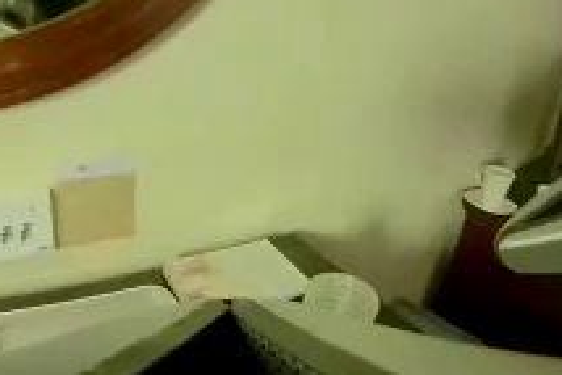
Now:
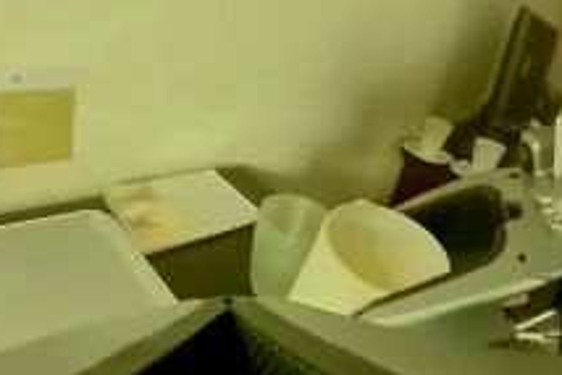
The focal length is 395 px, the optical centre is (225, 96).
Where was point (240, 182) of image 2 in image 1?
[293, 251]
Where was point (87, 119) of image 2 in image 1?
[148, 199]
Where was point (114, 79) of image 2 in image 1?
[170, 164]
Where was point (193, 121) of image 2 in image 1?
[246, 195]
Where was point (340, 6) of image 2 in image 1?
[387, 70]
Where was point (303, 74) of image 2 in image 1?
[354, 140]
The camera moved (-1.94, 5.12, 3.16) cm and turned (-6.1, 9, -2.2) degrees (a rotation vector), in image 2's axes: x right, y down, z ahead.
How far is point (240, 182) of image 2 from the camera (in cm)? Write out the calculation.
In image 1: (293, 251)
Lens distortion: too large to triangulate
Depth by eye ≈ 60.9 cm
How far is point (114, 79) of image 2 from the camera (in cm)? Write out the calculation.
In image 1: (170, 164)
Lens distortion: small
Without the rotation = (170, 164) rotated by (6.1, -9, 2.2) degrees = (104, 119)
Disparity in y = 119 − 79 = 40 px
Pixels from centre = 119 − 96 = 23 px
Depth = (focal length × move down − pixels from centre × move ahead) / disparity = (395 × 5.12 − 23 × 3.16) / 40 = (2022.4 − 72.68) / 40 = 1949.72 / 40 = 48.7 cm
